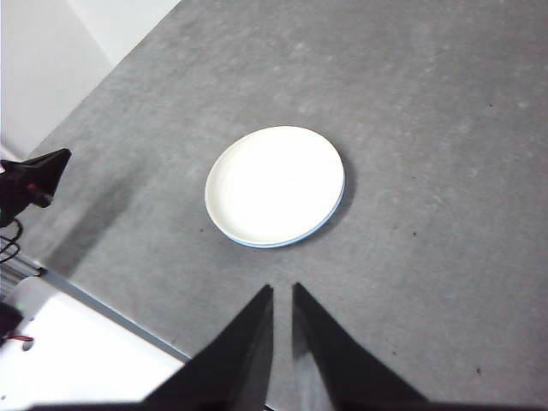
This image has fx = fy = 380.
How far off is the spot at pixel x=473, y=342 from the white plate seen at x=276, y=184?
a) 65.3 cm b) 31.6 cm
b)
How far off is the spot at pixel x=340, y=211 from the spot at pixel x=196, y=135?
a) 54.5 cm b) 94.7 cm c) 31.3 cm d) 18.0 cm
c)
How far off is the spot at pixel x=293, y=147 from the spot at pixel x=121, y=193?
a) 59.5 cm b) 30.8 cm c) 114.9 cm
b)
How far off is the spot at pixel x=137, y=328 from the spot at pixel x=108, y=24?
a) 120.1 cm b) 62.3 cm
a)
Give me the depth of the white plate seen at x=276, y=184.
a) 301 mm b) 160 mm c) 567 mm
c)
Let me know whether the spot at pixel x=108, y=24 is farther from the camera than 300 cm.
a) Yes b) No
b)
